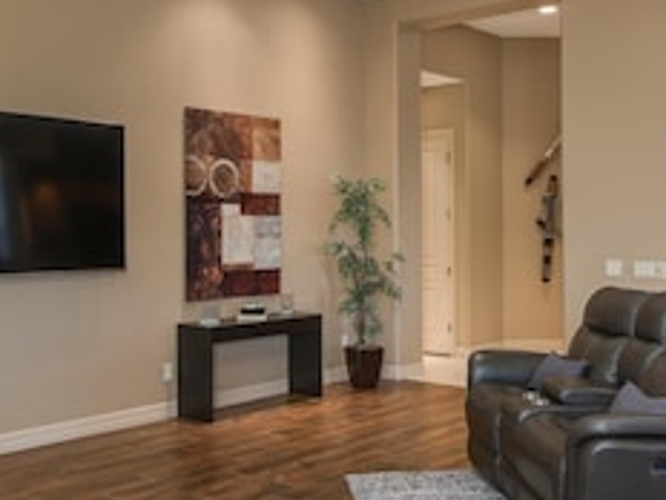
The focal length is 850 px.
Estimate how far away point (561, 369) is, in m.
4.816
